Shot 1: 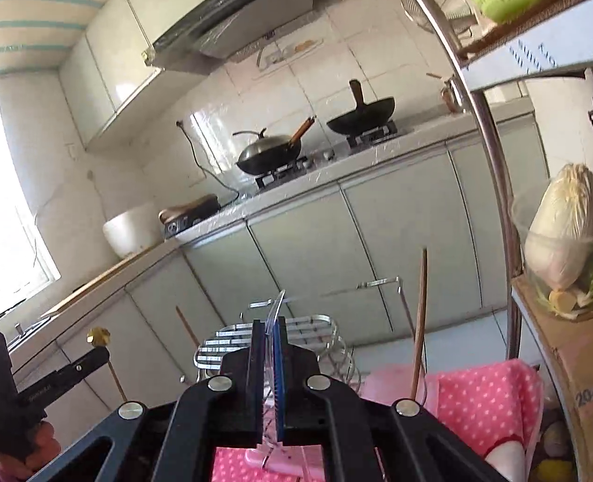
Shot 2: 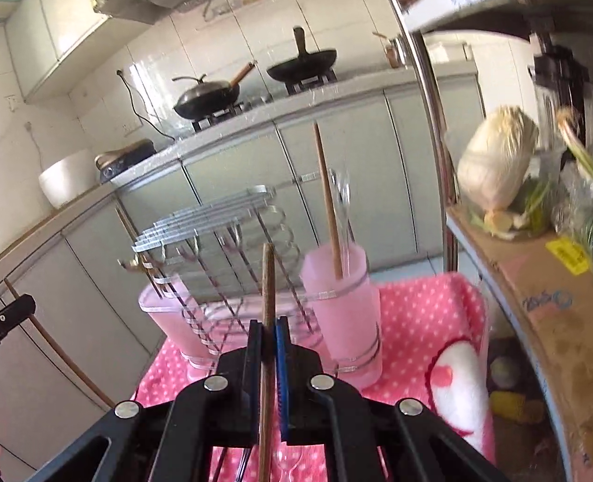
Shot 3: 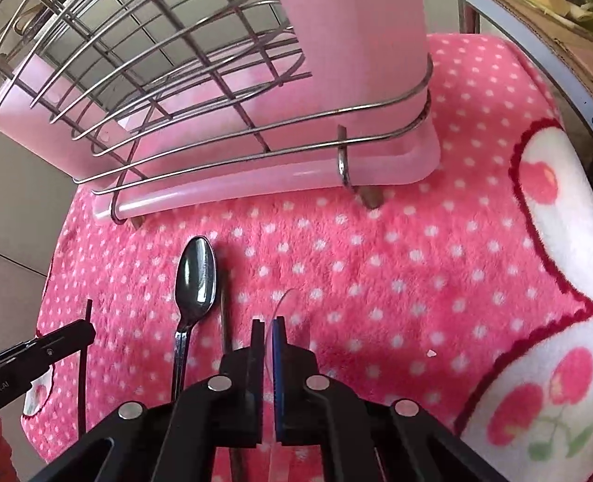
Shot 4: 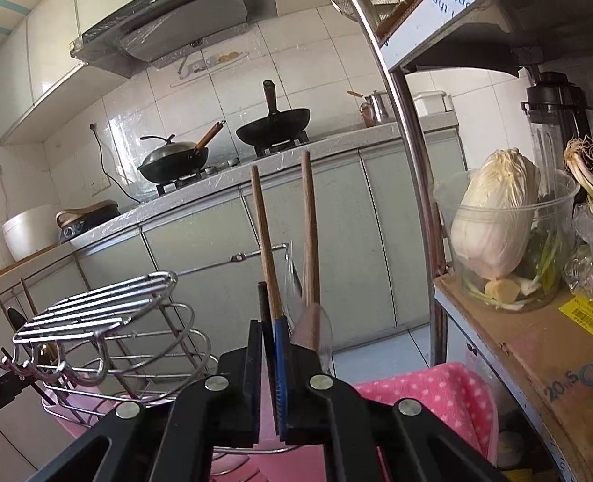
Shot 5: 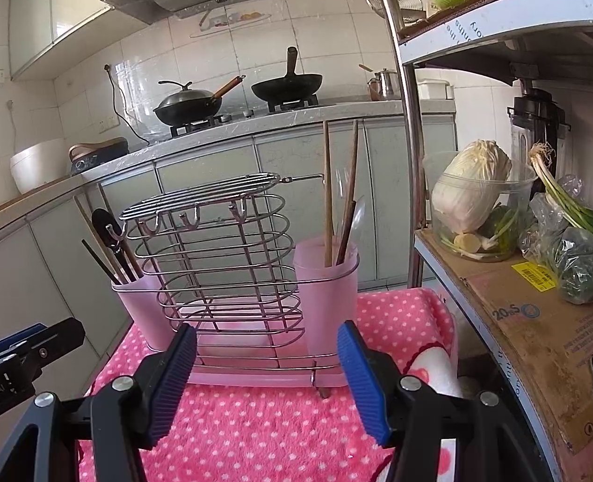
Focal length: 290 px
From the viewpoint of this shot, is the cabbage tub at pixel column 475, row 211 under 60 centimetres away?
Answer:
yes
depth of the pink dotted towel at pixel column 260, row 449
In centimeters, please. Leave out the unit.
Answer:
24.1
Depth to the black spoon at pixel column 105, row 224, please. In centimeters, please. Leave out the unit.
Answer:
28.6
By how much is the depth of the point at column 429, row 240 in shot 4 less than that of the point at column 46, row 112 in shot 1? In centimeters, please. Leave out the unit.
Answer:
68.7
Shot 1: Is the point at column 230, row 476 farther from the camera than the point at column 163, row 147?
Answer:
no
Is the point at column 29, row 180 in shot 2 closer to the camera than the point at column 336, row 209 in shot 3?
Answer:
no
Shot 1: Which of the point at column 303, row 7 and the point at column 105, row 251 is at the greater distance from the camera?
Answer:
point at column 105, row 251
